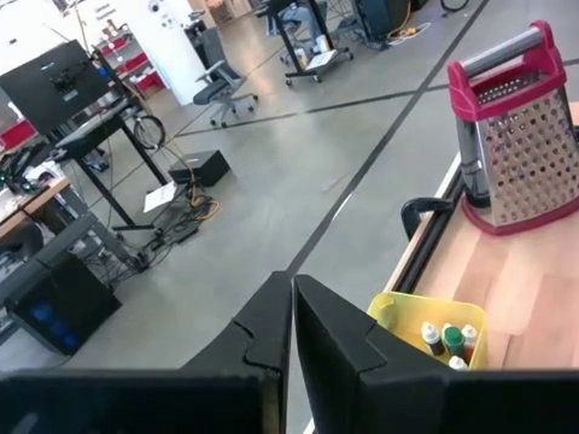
In the comparison between the surface at <296, 218> and the surface at <139, 222>, the closer to the camera is the surface at <296, 218>.
Comparing the surface at <142, 134> and the surface at <136, 259>, the more distant object is the surface at <142, 134>.
Depth comparison of the surface at <509, 410> and the surface at <40, 70>: the farther is the surface at <40, 70>.
The actual distance between the surface at <112, 344> and the surface at <139, 222> is close to 1.31 m.
